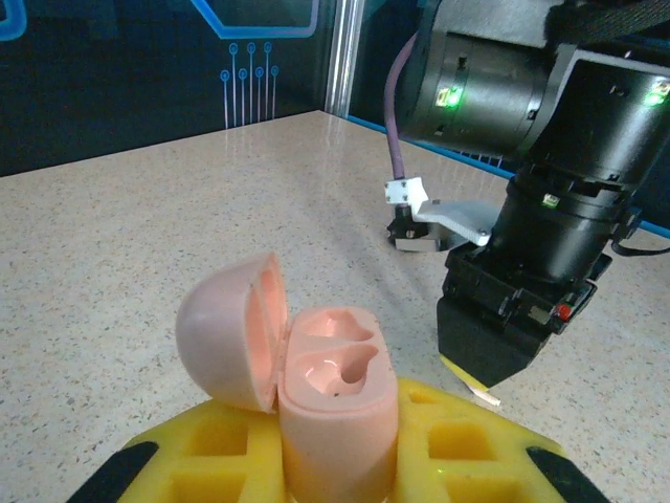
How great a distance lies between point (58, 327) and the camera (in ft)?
0.986

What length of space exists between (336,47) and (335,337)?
0.831 meters

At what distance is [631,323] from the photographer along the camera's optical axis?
1.275 ft

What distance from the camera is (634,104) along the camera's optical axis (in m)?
0.172

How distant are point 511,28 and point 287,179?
415 millimetres

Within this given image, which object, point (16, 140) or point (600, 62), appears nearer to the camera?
point (600, 62)

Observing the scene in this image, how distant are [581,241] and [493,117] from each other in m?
0.081

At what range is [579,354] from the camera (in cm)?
34.5

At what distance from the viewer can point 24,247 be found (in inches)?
14.58

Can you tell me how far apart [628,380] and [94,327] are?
1.385ft

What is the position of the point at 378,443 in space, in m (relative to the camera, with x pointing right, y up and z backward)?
(0.007, -0.029, -0.062)

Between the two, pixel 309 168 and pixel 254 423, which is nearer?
pixel 254 423

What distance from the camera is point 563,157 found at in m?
0.193

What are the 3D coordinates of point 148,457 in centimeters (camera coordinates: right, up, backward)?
(-2.8, -3.0, -5.9)

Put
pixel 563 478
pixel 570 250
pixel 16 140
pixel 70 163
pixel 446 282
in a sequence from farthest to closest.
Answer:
pixel 70 163 > pixel 16 140 > pixel 446 282 > pixel 570 250 > pixel 563 478

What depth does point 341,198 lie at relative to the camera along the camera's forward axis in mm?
533

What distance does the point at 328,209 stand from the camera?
504 mm

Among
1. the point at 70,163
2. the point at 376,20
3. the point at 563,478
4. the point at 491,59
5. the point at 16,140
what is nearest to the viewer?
the point at 563,478

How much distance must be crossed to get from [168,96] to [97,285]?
357mm

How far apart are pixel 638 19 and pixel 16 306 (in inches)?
16.29

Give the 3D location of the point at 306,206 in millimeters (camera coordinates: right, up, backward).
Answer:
(-35, 54, -502)

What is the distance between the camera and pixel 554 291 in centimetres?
20.7

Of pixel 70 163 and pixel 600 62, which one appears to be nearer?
pixel 600 62
